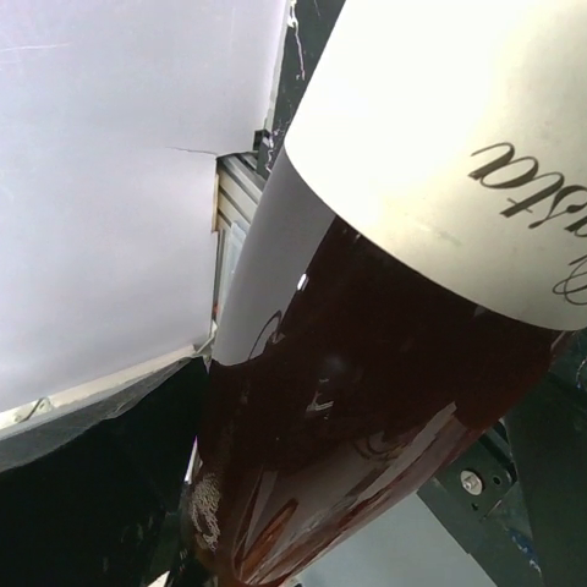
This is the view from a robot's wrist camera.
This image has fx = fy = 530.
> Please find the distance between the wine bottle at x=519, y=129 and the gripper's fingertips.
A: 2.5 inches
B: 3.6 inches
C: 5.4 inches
B: 3.6 inches
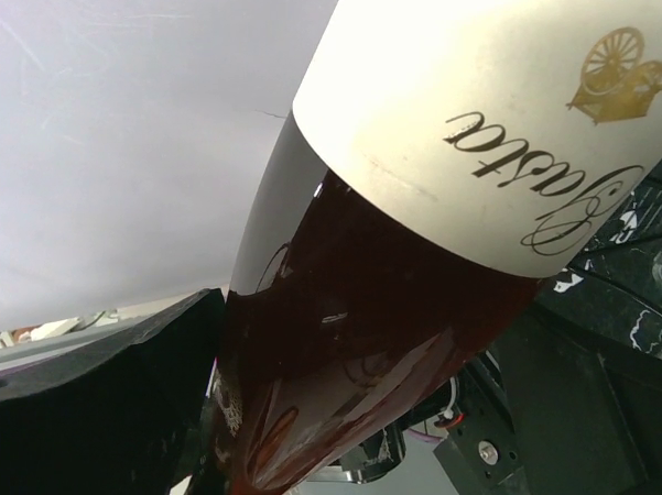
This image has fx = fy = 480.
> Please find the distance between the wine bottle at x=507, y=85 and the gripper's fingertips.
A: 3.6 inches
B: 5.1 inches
A: 3.6 inches
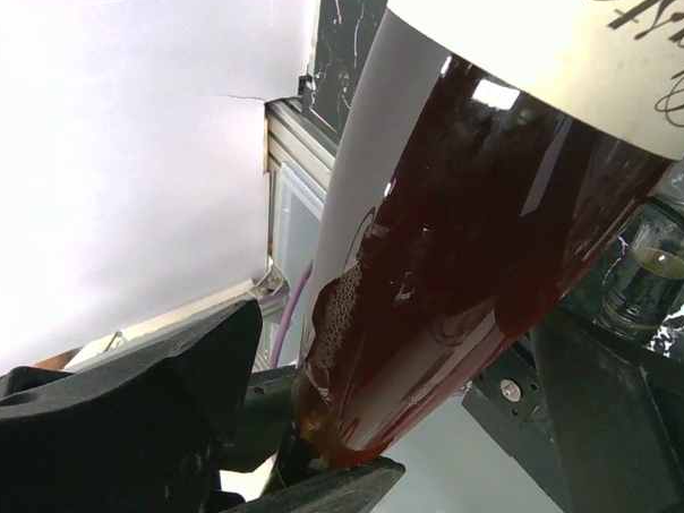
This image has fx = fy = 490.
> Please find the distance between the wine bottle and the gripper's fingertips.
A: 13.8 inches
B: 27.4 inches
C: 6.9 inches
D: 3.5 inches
D: 3.5 inches
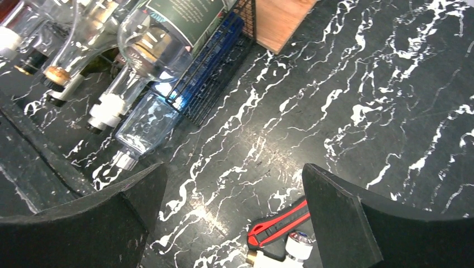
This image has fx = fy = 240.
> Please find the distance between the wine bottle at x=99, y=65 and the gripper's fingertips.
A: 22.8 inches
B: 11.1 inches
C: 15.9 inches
C: 15.9 inches
